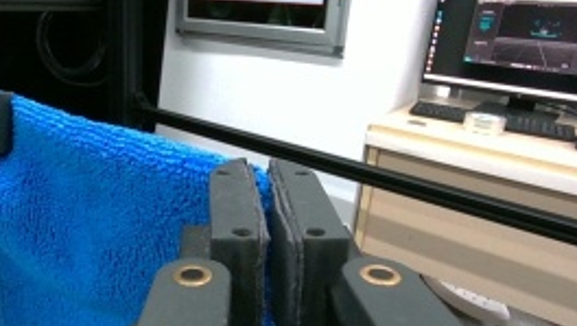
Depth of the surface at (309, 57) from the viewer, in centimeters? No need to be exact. 144
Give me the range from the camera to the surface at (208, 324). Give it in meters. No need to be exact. 0.06
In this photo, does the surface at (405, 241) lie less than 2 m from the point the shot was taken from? Yes
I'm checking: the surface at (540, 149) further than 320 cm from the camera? No
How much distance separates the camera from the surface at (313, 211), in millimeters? 88
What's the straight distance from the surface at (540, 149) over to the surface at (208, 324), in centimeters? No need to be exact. 139
